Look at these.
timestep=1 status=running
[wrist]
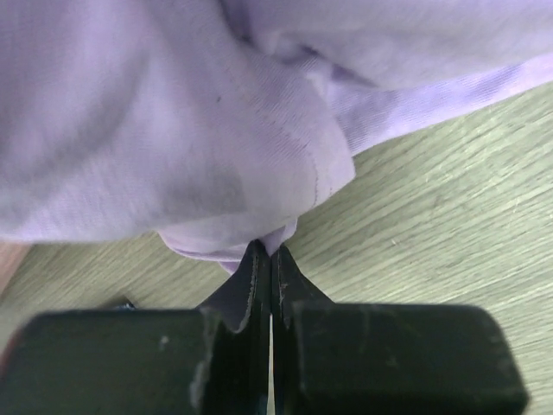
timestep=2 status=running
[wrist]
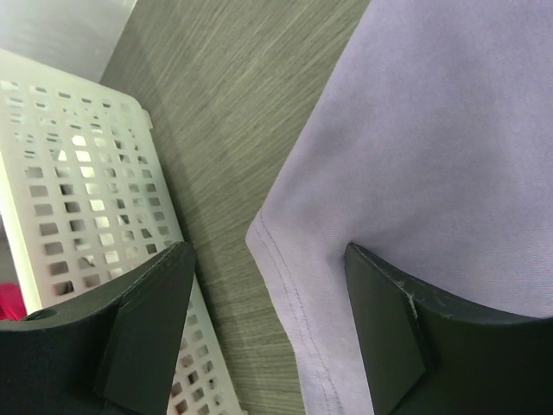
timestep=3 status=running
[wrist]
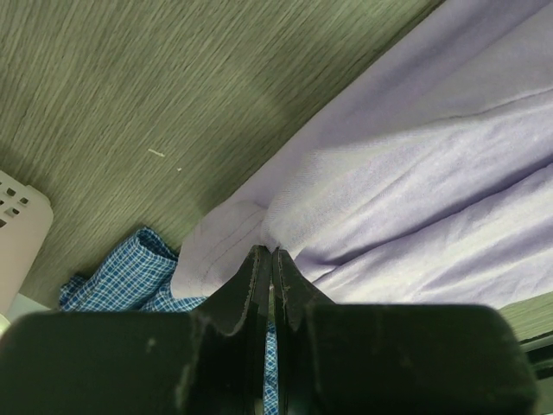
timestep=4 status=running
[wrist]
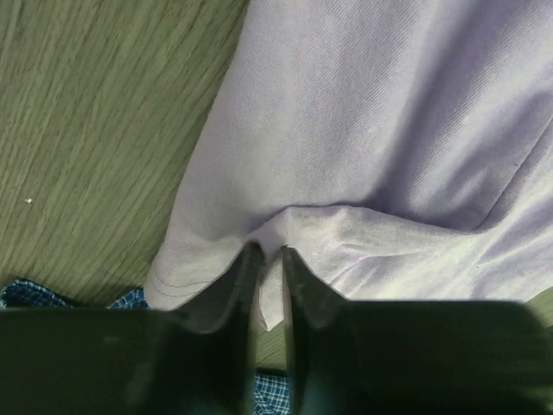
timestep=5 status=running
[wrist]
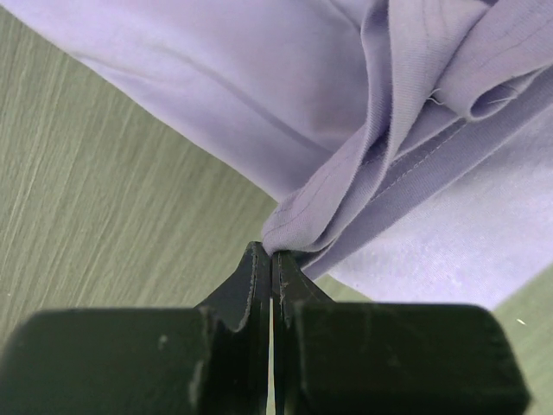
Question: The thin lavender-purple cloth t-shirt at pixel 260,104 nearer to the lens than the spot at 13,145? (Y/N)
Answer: Y

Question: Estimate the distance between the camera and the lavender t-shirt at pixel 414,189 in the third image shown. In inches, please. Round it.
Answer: 8 in

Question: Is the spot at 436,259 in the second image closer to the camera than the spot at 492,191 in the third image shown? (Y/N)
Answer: Y

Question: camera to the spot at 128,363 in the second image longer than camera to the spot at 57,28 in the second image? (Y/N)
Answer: N

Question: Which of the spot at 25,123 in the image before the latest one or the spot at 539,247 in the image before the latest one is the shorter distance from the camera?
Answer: the spot at 25,123 in the image before the latest one

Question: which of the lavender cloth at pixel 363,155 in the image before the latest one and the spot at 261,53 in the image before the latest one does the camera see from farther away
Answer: the lavender cloth at pixel 363,155 in the image before the latest one

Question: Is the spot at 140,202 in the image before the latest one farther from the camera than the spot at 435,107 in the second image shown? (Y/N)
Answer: Y

